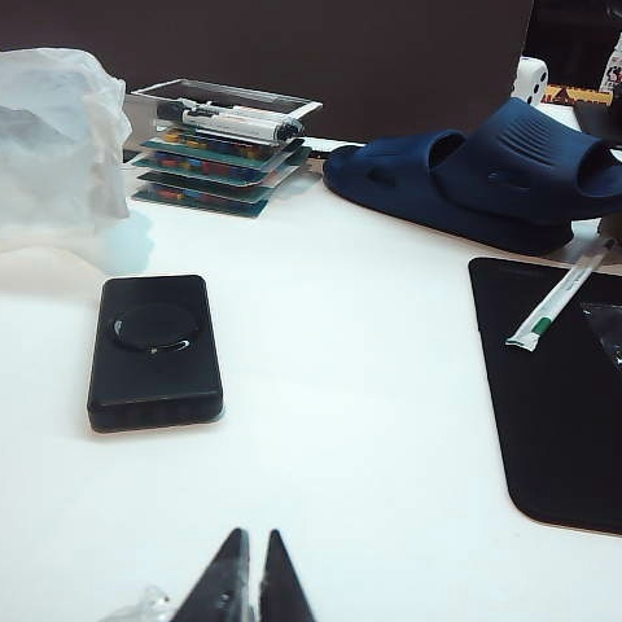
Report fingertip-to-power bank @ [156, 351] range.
259 mm
